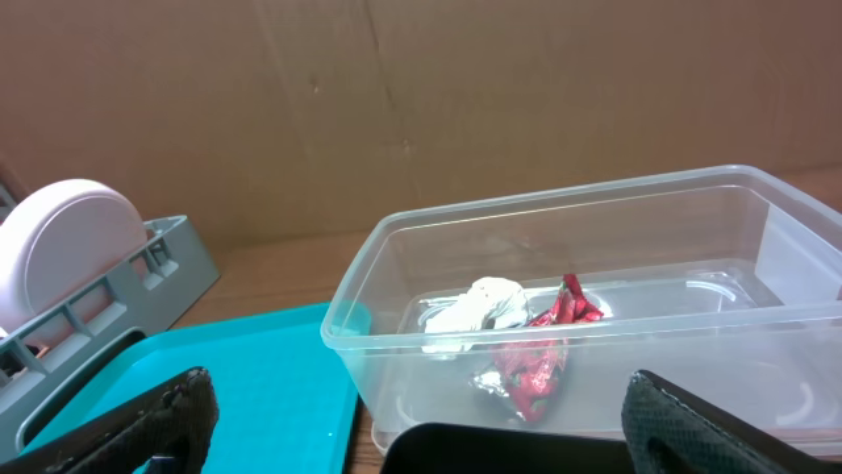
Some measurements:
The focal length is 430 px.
**Question:** The teal tray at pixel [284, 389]: still ahead of the fingertips after they advance 10cm in the direction they face?
**Answer:** Yes.

**Question:** Sideways distance, fingertips to the teal tray? Answer in a sentence.
**Answer:** Seen from the wrist camera, the teal tray is offset from the fingertips by 12.2cm left.

